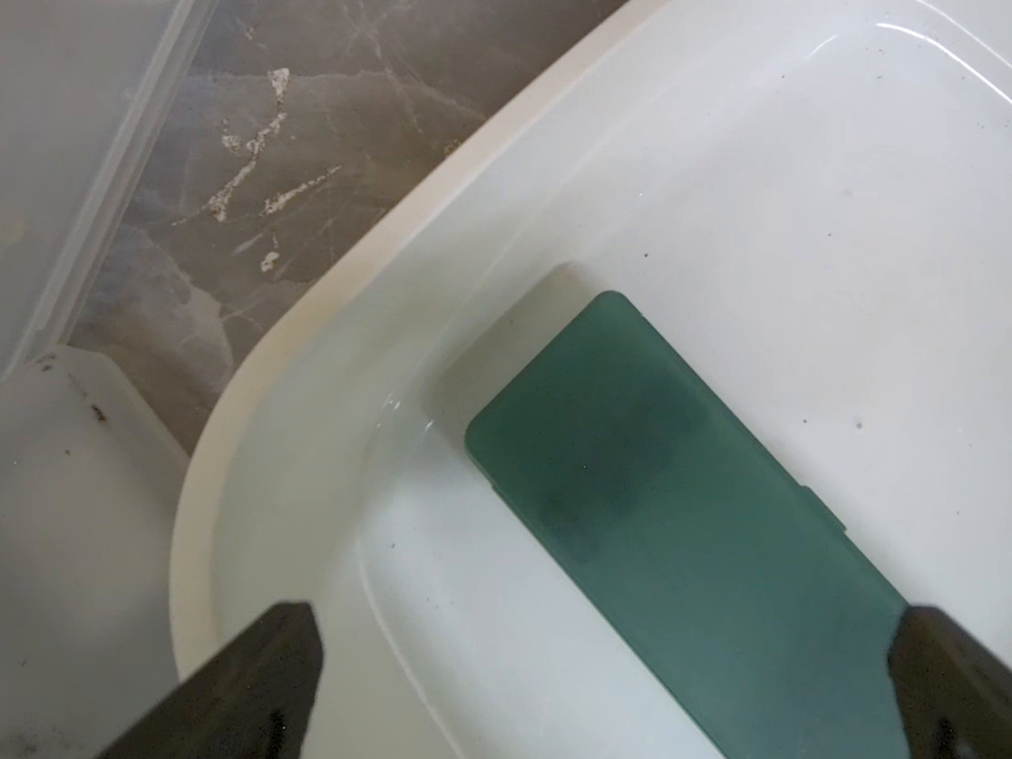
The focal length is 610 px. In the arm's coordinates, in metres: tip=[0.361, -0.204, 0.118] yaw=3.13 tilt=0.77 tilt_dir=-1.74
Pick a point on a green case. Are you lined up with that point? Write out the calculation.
Green case: at (701, 548)
Spot straight below the gripper: (549, 566)
Error right in the picture ≈ 0.047 m
Error up in the picture ≈ 0.005 m
Picture right, in the arm's axes = (cos(yaw), sin(yaw)) = (cos(3.13), sin(3.13)) = (-1.000, 0.012)
Picture up, in the arm's axes = (-sin(yaw), cos(yaw)) = (-0.012, -1.000)
Move = error right × picture right + error up × picture up = 0.047 × (-1.000, 0.012) + 0.005 × (-0.012, -1.000) = (-0.047, -0.004) m
New position = tip + move = (0.361, -0.204) + (-0.047, -0.004) = (0.314, -0.208) m
Distance to move = √((-0.047)² + (-0.004)²) = 0.047 m
Lined up (within 0.02 m)? 0.047 ≥ 0.02, so no
